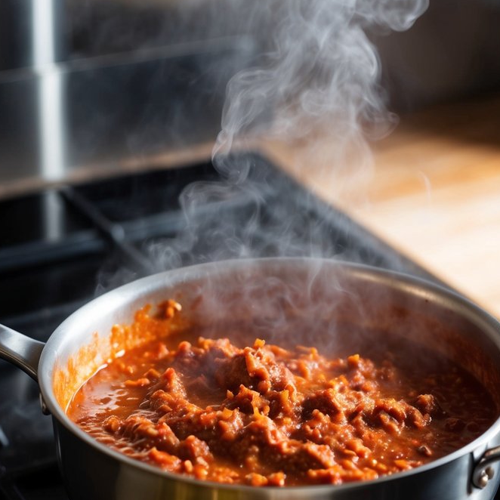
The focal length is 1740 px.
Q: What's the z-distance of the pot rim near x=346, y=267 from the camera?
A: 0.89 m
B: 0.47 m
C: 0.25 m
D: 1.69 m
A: A
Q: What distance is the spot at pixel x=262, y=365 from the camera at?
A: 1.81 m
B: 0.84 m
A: B
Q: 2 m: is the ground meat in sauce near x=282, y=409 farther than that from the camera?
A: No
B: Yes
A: A
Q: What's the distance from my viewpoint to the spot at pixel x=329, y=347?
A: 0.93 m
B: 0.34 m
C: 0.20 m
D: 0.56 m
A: A
